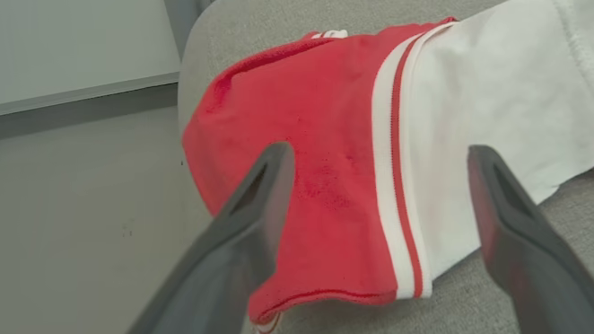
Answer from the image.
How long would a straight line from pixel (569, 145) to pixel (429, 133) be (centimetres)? about 6.0 cm
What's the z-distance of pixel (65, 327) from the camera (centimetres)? about 56.5 cm
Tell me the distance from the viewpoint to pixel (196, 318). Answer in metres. about 0.072 m
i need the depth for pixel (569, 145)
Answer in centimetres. about 16.9 cm
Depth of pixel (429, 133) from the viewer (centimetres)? about 17.3 cm
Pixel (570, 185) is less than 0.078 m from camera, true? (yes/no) no
